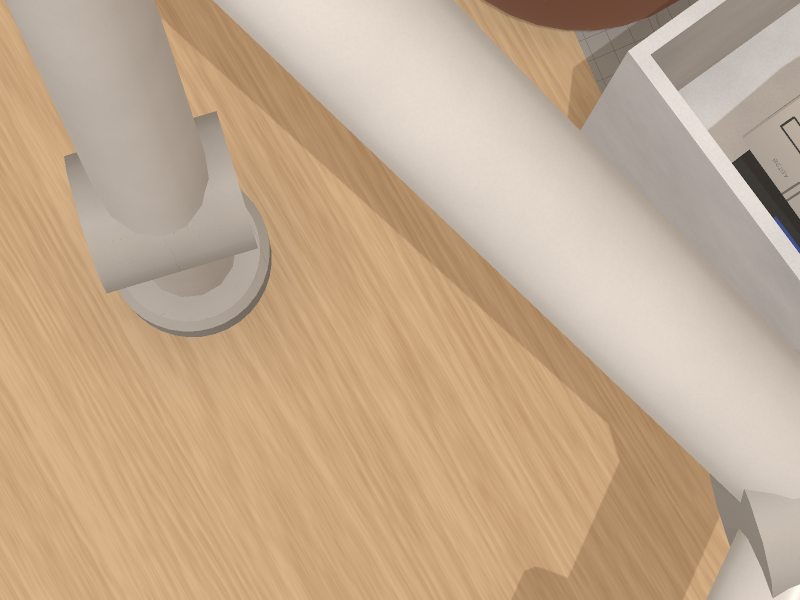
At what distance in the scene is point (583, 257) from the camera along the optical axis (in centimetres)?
53.7

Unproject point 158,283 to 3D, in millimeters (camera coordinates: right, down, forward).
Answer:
(-101, -7, 896)

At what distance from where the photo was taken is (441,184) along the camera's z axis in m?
0.524

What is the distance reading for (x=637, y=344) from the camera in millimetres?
553

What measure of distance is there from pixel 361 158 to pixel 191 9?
0.338 ft

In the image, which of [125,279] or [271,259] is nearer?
[125,279]

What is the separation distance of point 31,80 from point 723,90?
0.313 metres

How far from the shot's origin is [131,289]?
92.1 cm

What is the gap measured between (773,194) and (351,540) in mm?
246

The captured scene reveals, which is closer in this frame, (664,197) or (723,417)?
(723,417)

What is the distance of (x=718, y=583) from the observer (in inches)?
23.99

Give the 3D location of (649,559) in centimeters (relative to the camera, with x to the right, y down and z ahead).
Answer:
(11.1, 11.5, 94.9)

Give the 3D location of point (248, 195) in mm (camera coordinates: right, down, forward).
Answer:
(-68, -47, 962)

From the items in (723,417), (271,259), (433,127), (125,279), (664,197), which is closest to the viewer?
(433,127)

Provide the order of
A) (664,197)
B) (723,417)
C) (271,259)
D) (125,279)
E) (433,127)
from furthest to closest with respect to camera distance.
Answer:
(271,259) > (664,197) > (125,279) > (723,417) > (433,127)

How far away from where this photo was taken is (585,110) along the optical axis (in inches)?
38.20

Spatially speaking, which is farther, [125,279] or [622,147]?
[622,147]

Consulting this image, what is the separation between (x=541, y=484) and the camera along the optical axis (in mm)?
952

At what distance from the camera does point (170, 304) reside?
92.1 centimetres

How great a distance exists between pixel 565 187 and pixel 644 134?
282 mm

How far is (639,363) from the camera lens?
1.829ft

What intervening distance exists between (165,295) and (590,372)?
0.633ft

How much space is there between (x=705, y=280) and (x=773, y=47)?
0.438m
